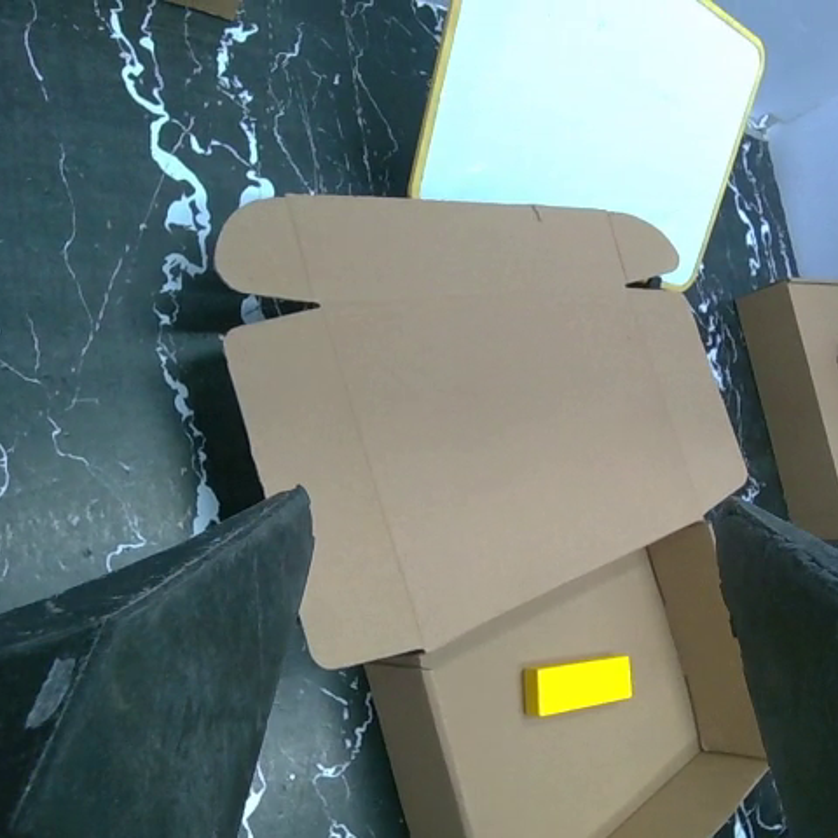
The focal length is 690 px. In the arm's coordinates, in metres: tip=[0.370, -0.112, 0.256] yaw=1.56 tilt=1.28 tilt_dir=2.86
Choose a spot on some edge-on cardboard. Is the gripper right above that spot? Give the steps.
Edge-on cardboard: at (501, 426)
Where the gripper would land: (176, 577)
Error right in the picture ≈ 0.149 m
Error up in the picture ≈ 0.092 m
Picture right, in the arm's axes = (cos(yaw), sin(yaw)) = (cos(1.56), sin(1.56)) = (0.011, 1.000)
Picture up, in the arm's axes = (-sin(yaw), cos(yaw)) = (-1.000, 0.011)
Move = error right × picture right + error up × picture up = 0.149 × (0.011, 1.000) + 0.092 × (-1.000, 0.011) = (-0.090, 0.150) m
New position = tip + move = (0.370, -0.112) + (-0.090, 0.150) = (0.280, 0.038) m
Length of the move = √((-0.090)² + 0.150²) = 0.175 m
Lined up (within 0.02 m)? 0.175 ≥ 0.02, so no
